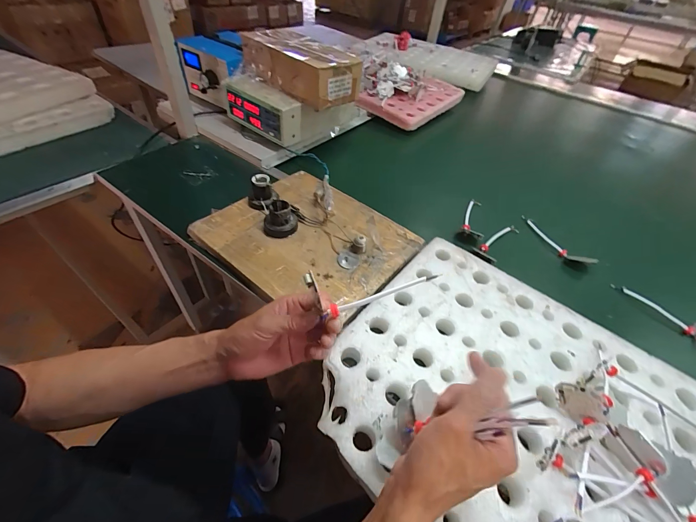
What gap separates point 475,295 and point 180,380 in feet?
1.347

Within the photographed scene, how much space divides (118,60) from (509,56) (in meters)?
1.908

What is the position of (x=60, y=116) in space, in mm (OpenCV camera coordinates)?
(-681, -343, 740)

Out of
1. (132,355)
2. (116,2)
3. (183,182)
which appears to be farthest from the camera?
(116,2)

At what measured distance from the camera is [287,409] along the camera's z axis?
1.030 metres

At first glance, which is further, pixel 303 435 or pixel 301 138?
pixel 303 435

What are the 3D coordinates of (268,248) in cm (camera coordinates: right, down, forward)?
(-13.5, -2.1, 53.2)

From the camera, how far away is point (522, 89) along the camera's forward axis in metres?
1.489

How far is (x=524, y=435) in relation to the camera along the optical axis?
0.359m

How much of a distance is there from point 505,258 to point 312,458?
76.8 centimetres

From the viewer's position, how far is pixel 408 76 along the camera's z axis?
3.203ft

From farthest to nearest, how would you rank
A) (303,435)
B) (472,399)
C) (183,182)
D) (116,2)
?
1. (116,2)
2. (303,435)
3. (183,182)
4. (472,399)

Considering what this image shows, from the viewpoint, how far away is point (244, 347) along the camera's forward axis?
32.2 cm

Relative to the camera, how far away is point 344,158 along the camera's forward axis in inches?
36.01

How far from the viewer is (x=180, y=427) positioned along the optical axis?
0.581 m

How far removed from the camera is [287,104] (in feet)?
2.205

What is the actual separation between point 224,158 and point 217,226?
0.262 m

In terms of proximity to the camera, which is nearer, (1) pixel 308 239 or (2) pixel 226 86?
(1) pixel 308 239

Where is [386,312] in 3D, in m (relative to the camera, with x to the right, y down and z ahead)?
(0.055, 0.073, 0.443)

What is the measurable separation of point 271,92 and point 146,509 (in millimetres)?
736

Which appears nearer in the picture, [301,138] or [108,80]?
[301,138]

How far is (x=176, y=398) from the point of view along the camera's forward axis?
61.7 cm

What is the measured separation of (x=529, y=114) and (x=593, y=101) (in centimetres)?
28.2
